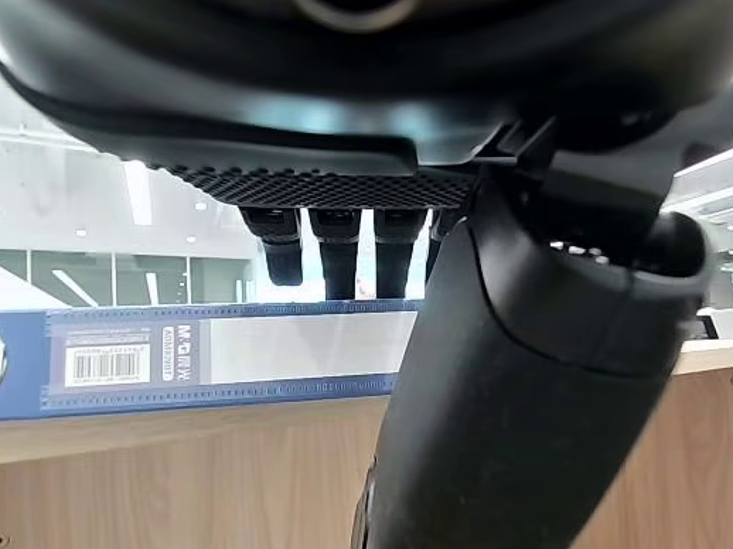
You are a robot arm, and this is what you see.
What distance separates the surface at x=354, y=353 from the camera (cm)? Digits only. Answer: 15.6
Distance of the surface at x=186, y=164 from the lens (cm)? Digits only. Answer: 6.8
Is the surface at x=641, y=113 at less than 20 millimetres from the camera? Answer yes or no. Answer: no
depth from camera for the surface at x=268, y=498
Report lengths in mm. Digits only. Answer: 347
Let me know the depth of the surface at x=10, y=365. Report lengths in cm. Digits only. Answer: 14.1
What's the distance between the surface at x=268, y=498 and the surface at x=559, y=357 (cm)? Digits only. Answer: 35.9
